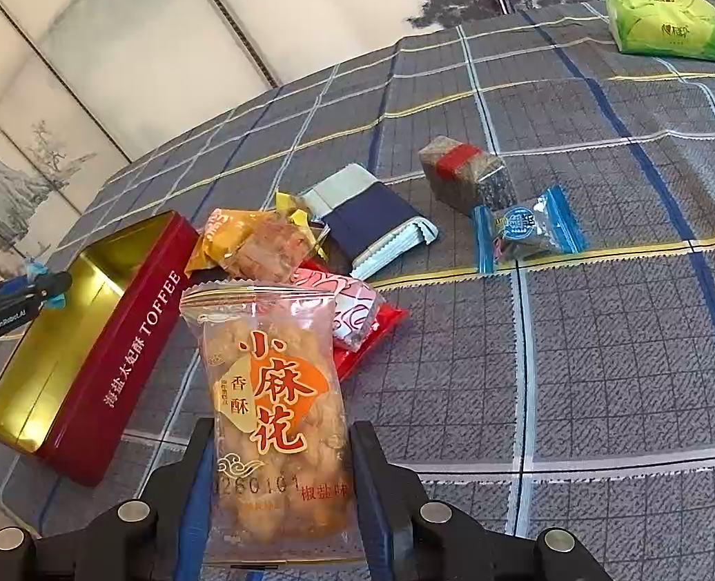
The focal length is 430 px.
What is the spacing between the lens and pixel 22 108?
0.913 m

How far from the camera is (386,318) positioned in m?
0.218

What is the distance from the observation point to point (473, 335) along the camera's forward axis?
0.203m

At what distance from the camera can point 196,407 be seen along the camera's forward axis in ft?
0.800

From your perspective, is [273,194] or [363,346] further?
[273,194]

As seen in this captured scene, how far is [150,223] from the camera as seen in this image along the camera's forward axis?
36.3 cm

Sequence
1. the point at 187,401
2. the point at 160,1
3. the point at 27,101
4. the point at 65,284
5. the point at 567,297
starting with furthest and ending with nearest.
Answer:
the point at 27,101
the point at 160,1
the point at 65,284
the point at 187,401
the point at 567,297

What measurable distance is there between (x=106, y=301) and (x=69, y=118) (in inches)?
35.62

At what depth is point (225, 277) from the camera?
33.2 cm

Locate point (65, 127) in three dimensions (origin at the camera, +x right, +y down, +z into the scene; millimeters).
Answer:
(-822, -502, 962)

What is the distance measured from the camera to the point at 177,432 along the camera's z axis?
0.235 metres

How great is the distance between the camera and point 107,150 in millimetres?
1007

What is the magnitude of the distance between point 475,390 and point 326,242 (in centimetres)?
15.2

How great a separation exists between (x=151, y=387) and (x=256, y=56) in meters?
0.751

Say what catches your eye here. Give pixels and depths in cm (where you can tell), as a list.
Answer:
- red toffee tin (136, 349): 27.7 cm
- clear fried-twist packet (277, 426)
- plaid tablecloth (626, 378): 15.6 cm

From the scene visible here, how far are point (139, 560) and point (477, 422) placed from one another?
0.483 ft

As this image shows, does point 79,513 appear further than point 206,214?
No

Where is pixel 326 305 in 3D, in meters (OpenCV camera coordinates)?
(-0.010, 0.005, 0.130)
